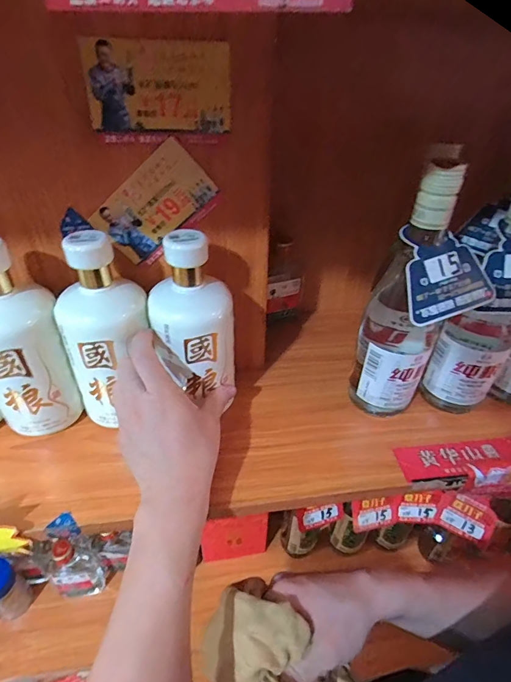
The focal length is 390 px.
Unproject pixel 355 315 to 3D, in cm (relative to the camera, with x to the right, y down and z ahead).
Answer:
(15.4, -3.9, 60.3)

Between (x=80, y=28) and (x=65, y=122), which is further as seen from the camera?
(x=65, y=122)

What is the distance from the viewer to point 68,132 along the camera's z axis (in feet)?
1.04

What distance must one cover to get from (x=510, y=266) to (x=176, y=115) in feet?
1.01

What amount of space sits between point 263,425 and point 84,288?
8.91 inches

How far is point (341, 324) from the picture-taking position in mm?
583

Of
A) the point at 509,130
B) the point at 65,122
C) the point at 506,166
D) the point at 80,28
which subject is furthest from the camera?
the point at 506,166

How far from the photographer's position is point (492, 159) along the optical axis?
1.353 ft

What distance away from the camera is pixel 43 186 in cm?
34.0

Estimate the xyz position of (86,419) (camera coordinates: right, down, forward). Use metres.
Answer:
(-0.181, 0.085, 0.418)

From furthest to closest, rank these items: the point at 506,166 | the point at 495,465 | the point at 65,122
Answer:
the point at 506,166 > the point at 495,465 > the point at 65,122

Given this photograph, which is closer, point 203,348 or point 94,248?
point 94,248

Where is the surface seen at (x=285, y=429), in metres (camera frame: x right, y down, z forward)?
(0.033, 0.096, 0.423)

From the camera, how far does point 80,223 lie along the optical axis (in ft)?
1.17

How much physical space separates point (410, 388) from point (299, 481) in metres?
0.15

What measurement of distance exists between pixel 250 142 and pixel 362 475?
0.32 metres

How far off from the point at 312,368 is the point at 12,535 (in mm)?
348

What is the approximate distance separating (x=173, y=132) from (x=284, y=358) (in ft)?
0.94

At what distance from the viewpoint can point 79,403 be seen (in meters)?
0.41

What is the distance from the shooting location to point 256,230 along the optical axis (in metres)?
0.38

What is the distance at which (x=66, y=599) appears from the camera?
0.60 m

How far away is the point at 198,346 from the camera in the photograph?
355 millimetres

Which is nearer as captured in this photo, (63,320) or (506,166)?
(63,320)
